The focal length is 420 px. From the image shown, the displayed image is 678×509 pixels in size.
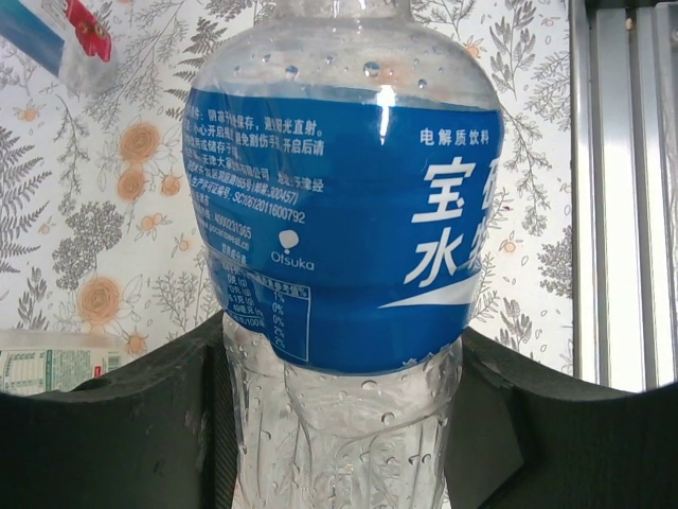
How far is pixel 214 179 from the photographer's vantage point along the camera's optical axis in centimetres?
6.9

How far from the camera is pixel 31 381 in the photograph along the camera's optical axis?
0.818ft

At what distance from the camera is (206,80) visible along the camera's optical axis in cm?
6.8

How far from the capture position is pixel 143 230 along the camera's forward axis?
36.3 cm

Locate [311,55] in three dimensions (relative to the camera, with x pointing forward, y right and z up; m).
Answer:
(0.061, -0.003, 0.030)

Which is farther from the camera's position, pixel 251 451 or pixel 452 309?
pixel 251 451

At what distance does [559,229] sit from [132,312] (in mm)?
348

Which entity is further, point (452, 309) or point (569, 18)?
point (569, 18)

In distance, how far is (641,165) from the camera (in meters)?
0.309

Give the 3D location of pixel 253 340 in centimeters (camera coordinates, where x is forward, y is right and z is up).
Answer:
(8.3, -1.6, -1.7)

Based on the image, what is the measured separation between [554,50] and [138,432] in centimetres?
39.8

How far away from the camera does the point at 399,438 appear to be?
0.081 metres

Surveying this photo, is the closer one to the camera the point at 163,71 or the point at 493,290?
the point at 493,290

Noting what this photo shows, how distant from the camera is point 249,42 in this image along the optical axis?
68mm

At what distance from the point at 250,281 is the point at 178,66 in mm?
394

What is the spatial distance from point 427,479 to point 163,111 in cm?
39.0

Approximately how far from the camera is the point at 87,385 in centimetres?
7.5
